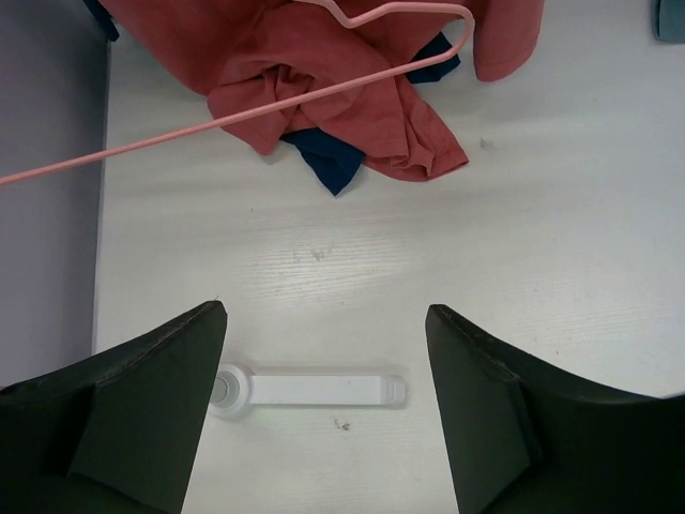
Measured from the fingertips, the coral-red shirt at <321, 75> is 35.8 cm away.
